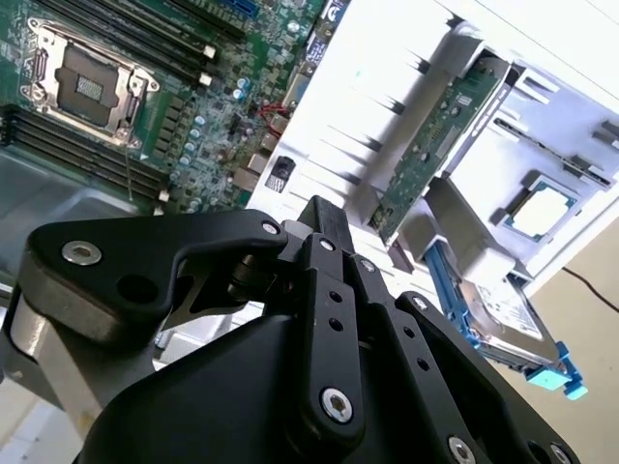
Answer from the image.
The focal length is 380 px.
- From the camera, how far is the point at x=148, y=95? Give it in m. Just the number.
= 0.319
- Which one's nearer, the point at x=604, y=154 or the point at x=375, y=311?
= point at x=375, y=311
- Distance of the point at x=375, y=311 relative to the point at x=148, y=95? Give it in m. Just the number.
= 0.299
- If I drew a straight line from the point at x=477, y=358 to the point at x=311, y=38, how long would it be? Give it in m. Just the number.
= 0.269
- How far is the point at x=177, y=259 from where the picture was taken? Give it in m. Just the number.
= 0.081
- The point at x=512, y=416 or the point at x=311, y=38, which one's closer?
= point at x=512, y=416
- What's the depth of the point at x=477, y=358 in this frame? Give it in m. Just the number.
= 0.102
